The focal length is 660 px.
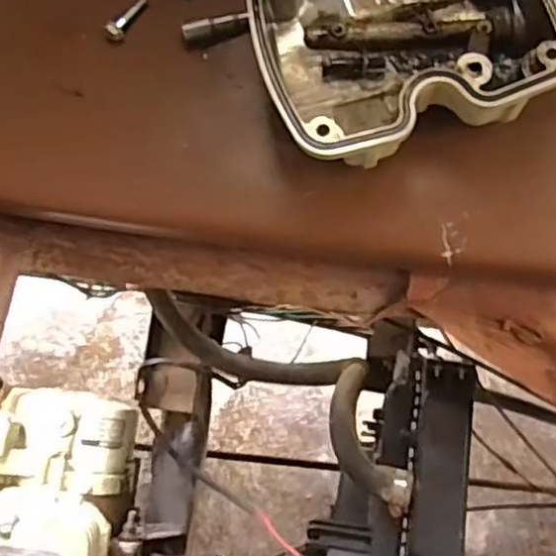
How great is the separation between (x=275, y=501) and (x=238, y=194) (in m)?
0.822

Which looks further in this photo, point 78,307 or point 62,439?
point 78,307

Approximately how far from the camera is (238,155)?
1.257 ft

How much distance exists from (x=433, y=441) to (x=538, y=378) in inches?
4.11

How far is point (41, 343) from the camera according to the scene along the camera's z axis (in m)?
1.200

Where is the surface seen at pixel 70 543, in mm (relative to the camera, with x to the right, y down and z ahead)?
(-156, 200, 543)

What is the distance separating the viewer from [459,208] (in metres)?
0.394

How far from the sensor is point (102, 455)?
72.5 cm

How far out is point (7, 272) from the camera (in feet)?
1.476

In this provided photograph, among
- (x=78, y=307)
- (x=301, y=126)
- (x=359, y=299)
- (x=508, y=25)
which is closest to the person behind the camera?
(x=301, y=126)

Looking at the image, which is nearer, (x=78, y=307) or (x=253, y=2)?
(x=253, y=2)

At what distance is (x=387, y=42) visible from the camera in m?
0.380

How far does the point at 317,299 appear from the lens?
435 millimetres

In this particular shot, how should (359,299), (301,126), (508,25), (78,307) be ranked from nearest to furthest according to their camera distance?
1. (301,126)
2. (508,25)
3. (359,299)
4. (78,307)

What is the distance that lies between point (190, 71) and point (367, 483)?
0.320 meters

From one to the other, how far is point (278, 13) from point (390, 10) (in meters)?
0.069

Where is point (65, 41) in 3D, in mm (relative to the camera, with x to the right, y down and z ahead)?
(-133, -149, 416)

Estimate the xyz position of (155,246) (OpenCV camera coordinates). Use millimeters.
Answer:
(-79, -22, 441)

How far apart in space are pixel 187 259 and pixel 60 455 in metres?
0.369

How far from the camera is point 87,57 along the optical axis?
0.413m

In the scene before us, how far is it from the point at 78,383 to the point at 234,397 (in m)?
0.266

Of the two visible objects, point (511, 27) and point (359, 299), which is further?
point (359, 299)

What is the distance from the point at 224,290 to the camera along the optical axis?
43.4 centimetres
